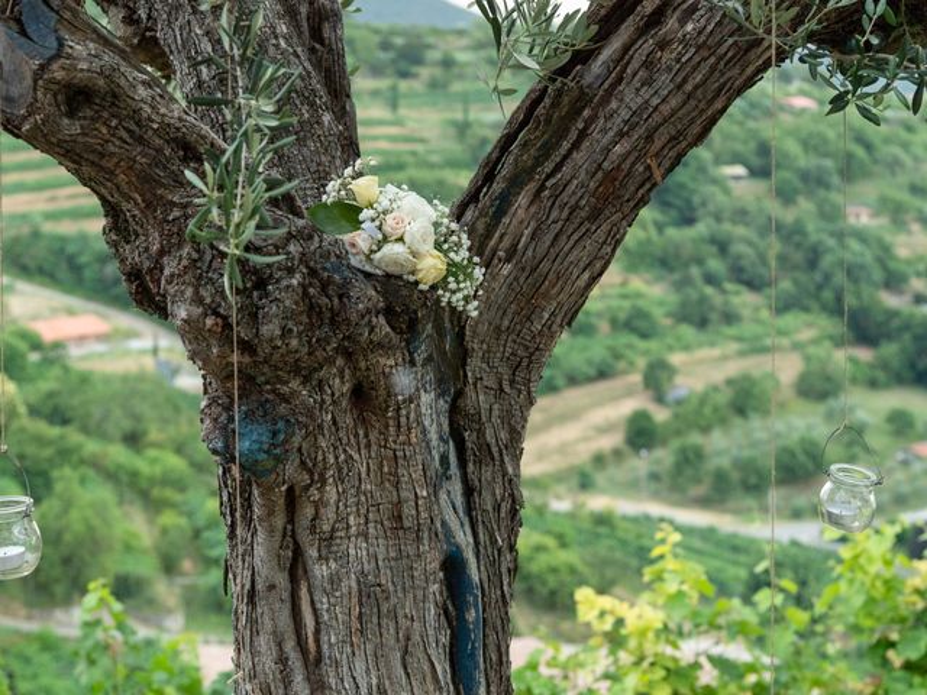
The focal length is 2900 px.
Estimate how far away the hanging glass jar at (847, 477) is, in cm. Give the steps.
Opposite edges: (848, 422), (843, 531)
Real span ~ 13.0 cm
Span in pixels = sqrt((848 - 843)**2 + (531 - 422)**2) = 109 px
Depth = focal length * real span / span in pixels = 2900 * 13.0 / 109 = 345.9 cm
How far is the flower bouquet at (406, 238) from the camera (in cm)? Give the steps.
Opposite edges: (309, 209), (477, 311)
Real span ~ 21.7 cm
Span in pixels = sqrt((477 - 309)**2 + (311 - 209)**2) = 197 px
Depth = focal length * real span / span in pixels = 2900 * 21.7 / 197 = 319.4 cm
